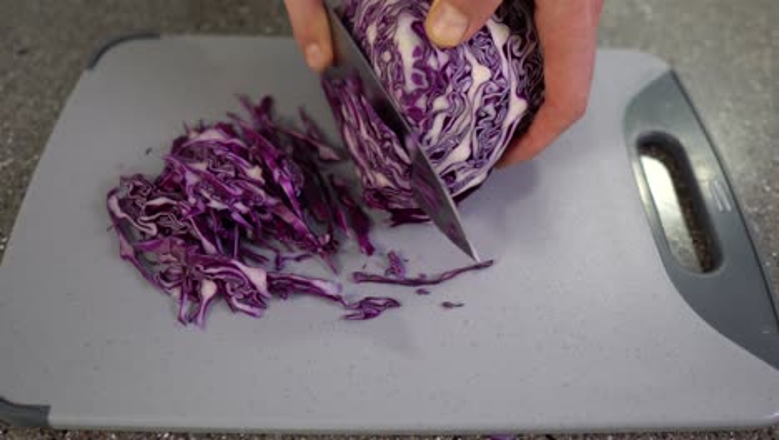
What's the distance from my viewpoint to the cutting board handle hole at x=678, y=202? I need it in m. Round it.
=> about 0.63 m
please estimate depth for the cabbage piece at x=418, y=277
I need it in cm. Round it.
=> about 58 cm
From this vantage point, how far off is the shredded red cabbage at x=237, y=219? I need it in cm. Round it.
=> about 58 cm
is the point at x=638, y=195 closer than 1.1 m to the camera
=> yes
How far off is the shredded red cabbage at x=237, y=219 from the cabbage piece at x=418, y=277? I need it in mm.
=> about 98 mm
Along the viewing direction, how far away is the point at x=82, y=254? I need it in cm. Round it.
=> about 58 cm
